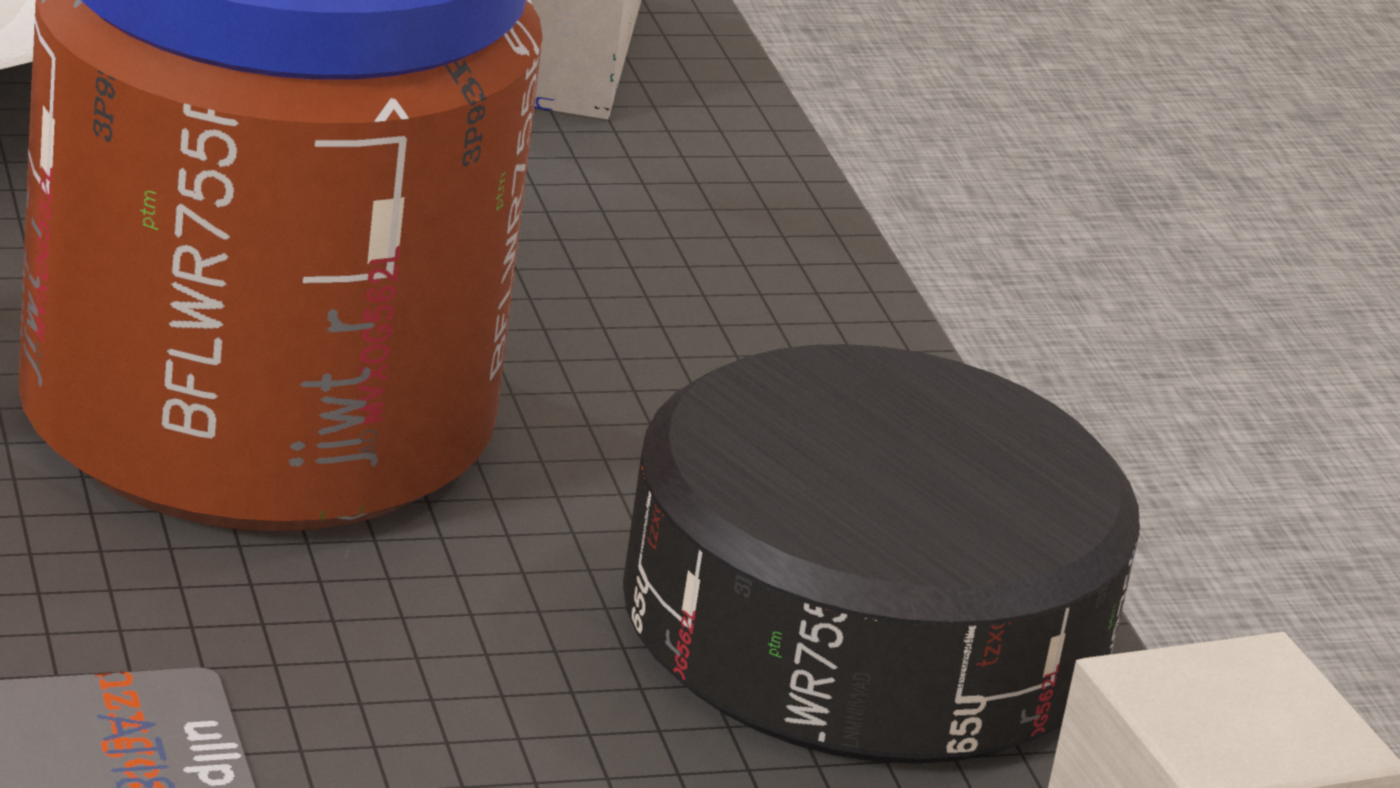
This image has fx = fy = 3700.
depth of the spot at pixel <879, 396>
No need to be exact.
I'd say 64 cm.
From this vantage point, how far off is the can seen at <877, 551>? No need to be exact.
Somewhere near 60 cm.
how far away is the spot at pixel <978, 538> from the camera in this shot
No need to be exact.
I'd say 61 cm.
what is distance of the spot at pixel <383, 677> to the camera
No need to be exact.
61 cm or so.
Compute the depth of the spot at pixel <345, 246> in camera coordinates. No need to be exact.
The spot at pixel <345, 246> sits about 61 cm away.
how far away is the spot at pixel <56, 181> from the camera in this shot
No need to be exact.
It's 62 cm away.
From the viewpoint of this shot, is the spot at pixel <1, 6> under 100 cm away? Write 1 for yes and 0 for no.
1
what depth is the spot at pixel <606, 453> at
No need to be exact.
About 68 cm.
